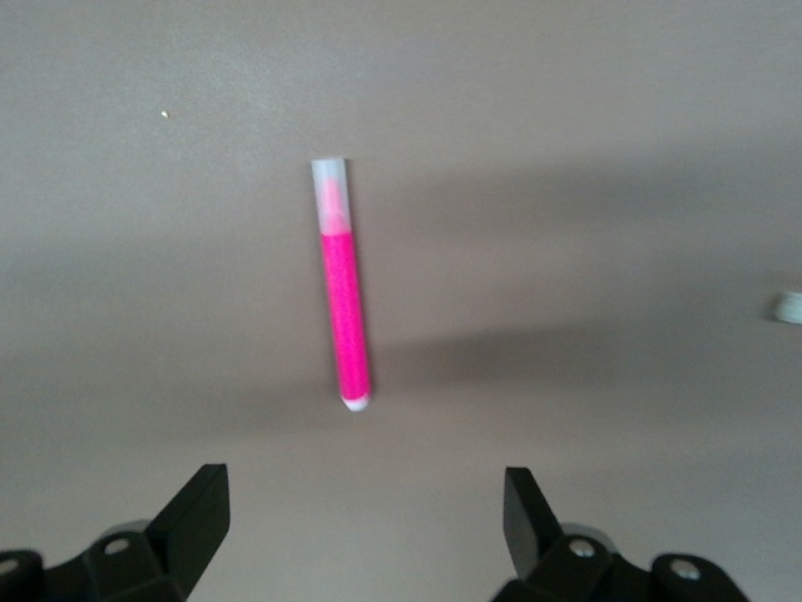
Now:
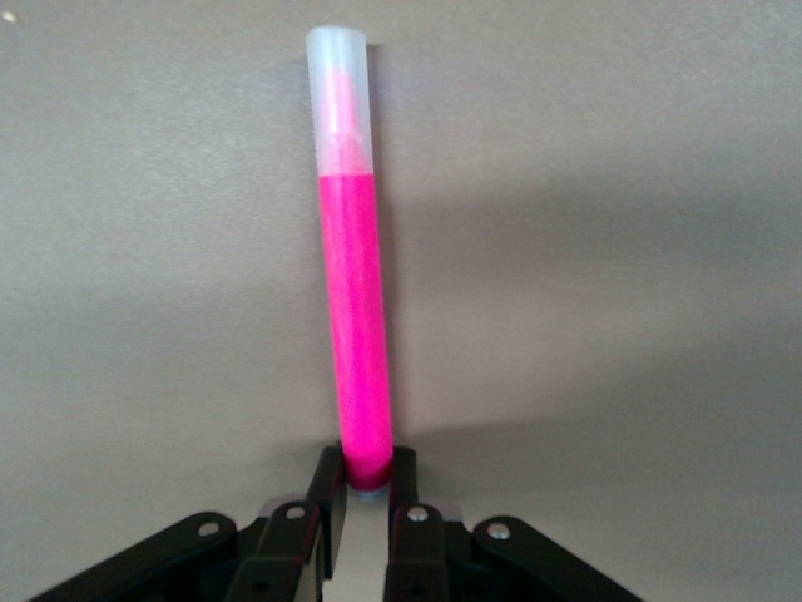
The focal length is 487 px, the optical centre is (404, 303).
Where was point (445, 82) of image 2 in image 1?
[390, 182]
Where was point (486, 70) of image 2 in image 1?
[413, 179]
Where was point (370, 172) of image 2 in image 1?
[349, 230]
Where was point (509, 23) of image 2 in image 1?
[426, 155]
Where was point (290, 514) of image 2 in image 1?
on the gripper
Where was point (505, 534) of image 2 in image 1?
on the gripper
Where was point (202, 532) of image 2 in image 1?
on the gripper
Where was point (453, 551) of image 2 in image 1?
on the gripper
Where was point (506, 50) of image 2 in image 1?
[424, 169]
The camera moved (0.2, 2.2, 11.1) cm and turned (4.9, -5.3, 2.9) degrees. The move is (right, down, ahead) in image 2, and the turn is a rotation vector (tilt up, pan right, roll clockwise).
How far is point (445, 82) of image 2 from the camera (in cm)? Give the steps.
Match in image 1: (390, 182)
Lens distortion: small
Without the rotation = (390, 182) rotated by (-4.9, 5.3, -2.9) degrees = (430, 225)
Parallax in y = 225 − 82 = 143 px
Pixels from centre = 225 − 303 = -78 px
Depth = (focal length × move down − pixels from centre × move ahead) / parallax = (487 × 2.2 − (-78) × 11.1) / 143 = (1071.4 − (-865.8)) / 143 = 1937.2 / 143 = 13.5 cm
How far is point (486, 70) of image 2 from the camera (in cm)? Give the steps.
Match in image 1: (413, 179)
Lens distortion: small
Without the rotation = (413, 179) rotated by (-4.9, 5.3, -2.9) degrees = (453, 221)
Parallax in y = 221 − 70 = 151 px
Pixels from centre = 221 − 303 = -82 px
Depth = (focal length × move down − pixels from centre × move ahead) / parallax = (487 × 2.2 − (-82) × 11.1) / 151 = (1071.4 − (-910.2)) / 151 = 1981.6 / 151 = 13.1 cm
